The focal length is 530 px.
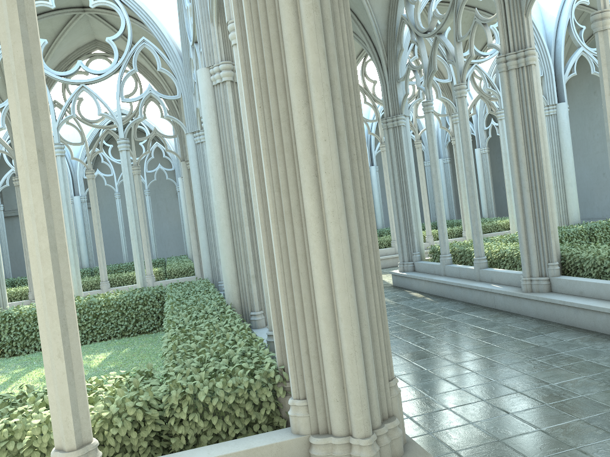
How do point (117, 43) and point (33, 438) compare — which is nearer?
point (33, 438)

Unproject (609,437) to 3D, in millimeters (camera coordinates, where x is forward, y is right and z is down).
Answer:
(4026, 2317, 1591)

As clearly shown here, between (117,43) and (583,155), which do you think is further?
(583,155)

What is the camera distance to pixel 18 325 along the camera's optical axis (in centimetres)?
979

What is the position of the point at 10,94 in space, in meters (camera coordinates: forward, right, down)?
(2.98, -1.66, -0.76)

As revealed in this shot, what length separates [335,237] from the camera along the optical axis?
10.3 feet

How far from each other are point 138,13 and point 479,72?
8.20 meters

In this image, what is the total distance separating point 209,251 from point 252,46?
8501 millimetres

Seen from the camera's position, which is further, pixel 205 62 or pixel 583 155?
pixel 583 155

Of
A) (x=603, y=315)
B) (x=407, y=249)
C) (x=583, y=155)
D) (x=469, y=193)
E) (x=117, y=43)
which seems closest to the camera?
(x=603, y=315)

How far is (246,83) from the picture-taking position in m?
3.72

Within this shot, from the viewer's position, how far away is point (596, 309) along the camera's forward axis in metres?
6.79

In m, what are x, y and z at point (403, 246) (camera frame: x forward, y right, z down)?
(12.66, 2.36, 0.44)

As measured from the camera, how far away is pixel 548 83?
13685 mm

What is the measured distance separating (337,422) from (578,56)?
14084mm

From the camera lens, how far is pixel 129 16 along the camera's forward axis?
40.7 feet

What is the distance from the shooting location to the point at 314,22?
10.3 feet

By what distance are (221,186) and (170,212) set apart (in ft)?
72.1

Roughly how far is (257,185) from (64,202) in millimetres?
8428

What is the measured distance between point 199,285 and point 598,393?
6852mm

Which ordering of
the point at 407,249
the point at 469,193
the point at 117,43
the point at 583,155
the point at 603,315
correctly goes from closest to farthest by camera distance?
1. the point at 603,315
2. the point at 469,193
3. the point at 407,249
4. the point at 117,43
5. the point at 583,155

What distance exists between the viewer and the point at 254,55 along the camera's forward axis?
3328 mm

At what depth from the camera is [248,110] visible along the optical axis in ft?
12.2
